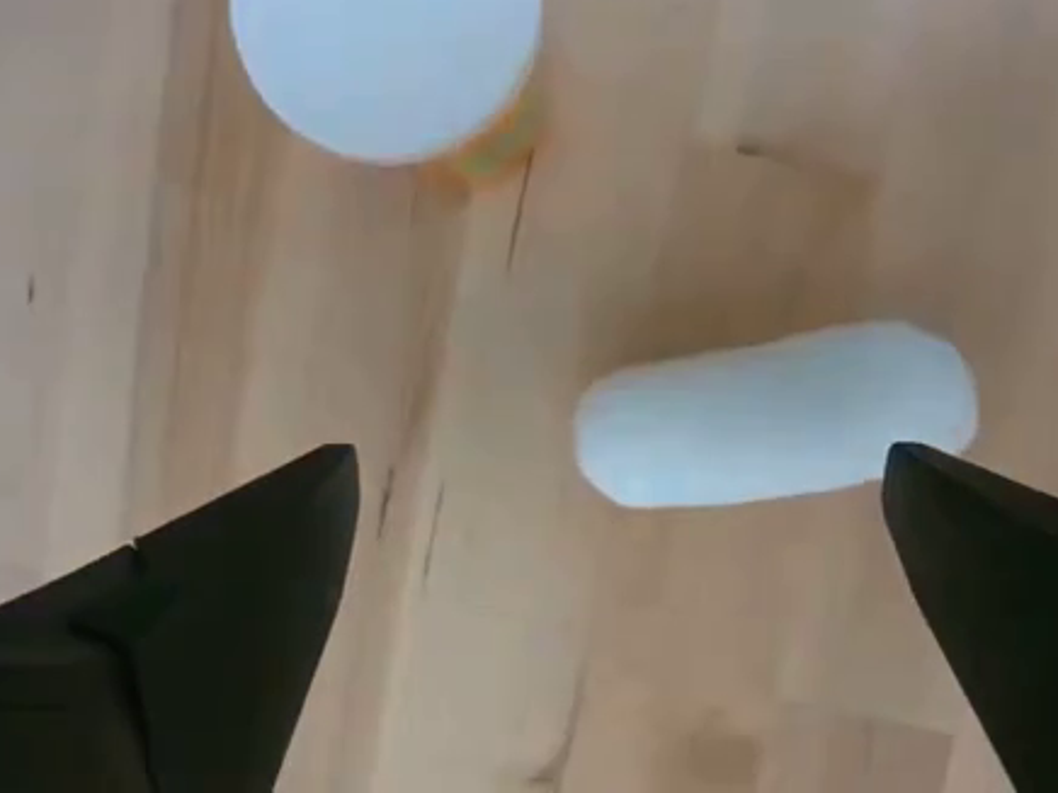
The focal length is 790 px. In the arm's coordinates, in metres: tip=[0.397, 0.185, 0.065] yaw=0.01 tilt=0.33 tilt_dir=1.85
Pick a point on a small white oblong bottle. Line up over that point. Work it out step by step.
Small white oblong bottle: at (772, 415)
Going straight down, the gripper lands at: (646, 423)
Error right in the image ≈ 0.029 m
Error up in the image ≈ 0.002 m
Image right, in the arm's axes = (cos(yaw), sin(yaw)) = (cos(0.01), sin(0.01)) = (1.000, 0.010)
Image up, in the arm's axes = (-sin(yaw), cos(yaw)) = (-0.010, 1.000)
Move = error right × image right + error up × image up = 0.029 × (1.000, 0.010) + 0.002 × (-0.010, 1.000) = (0.029, 0.002) m
New position = tip + move = (0.397, 0.185) + (0.029, 0.002) = (0.426, 0.187) m
Length of the move = √(0.029² + 0.002²) = 0.029 m
Lined up to begin with (within 0.02 m)? 0.029 ≥ 0.02, so no
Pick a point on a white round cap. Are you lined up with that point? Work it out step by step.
White round cap: at (387, 30)
Going straight down, the gripper lands at: (646, 423)
Error right in the image ≈ -0.045 m
Error up in the image ≈ 0.073 m
Image right, in the arm's axes = (cos(yaw), sin(yaw)) = (cos(0.01), sin(0.01)) = (1.000, 0.010)
Image up, in the arm's axes = (-sin(yaw), cos(yaw)) = (-0.010, 1.000)
Move = error right × image right + error up × image up = -0.045 × (1.000, 0.010) + 0.073 × (-0.010, 1.000) = (-0.046, 0.073) m
New position = tip + move = (0.397, 0.185) + (-0.046, 0.073) = (0.351, 0.258) m
Length of the move = √((-0.046)² + 0.073²) = 0.086 m
Lined up (within 0.02 m)? 0.086 ≥ 0.02, so no
